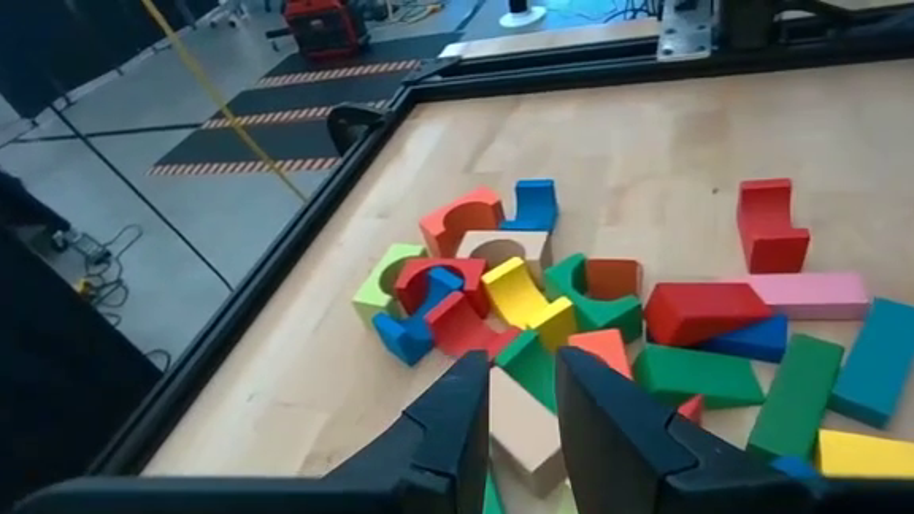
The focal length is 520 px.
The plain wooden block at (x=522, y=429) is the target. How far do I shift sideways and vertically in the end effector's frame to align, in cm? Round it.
Right: 1 cm; down: 9 cm.
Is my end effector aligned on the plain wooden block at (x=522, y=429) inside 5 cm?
no
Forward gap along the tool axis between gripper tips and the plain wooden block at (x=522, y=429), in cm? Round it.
About 12 cm.
